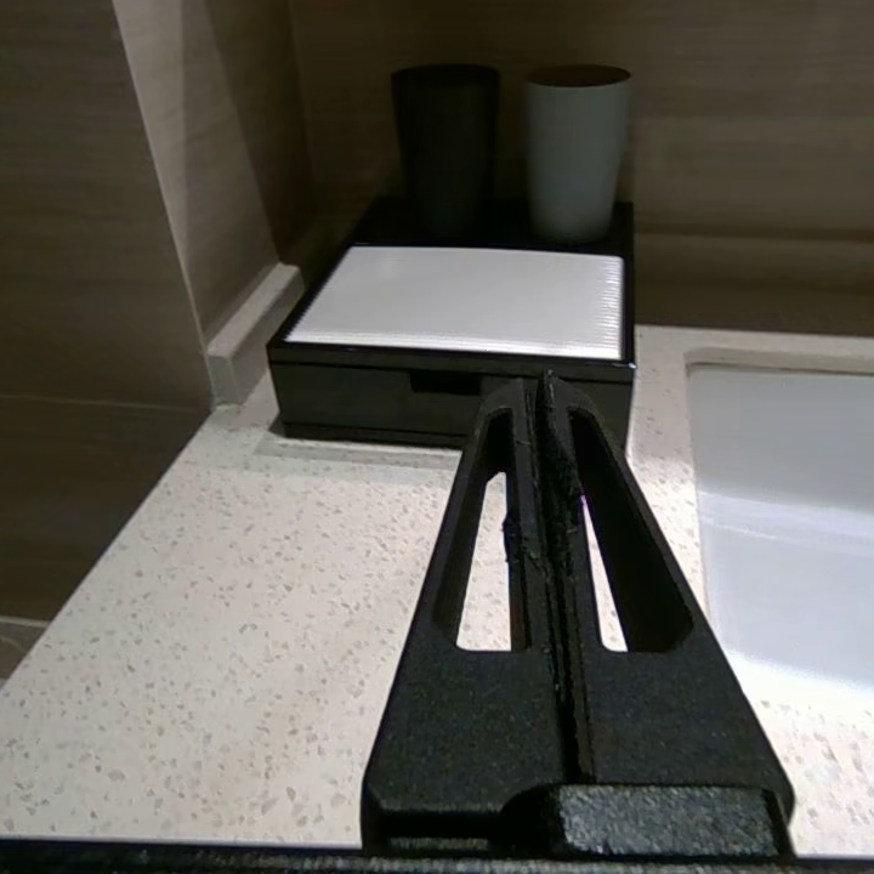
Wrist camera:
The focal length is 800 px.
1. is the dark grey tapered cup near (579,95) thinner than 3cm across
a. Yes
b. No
b
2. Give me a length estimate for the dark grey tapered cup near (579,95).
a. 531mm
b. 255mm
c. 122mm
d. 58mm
c
